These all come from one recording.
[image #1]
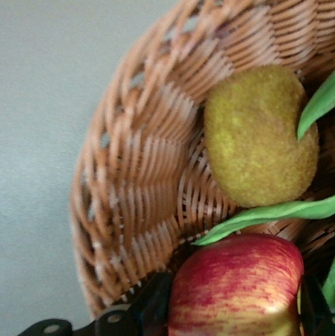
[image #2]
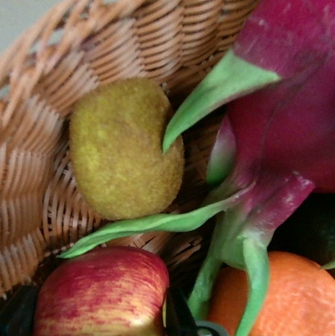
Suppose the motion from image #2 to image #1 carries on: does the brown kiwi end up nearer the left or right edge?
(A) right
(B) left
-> A
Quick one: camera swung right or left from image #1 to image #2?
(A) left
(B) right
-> B
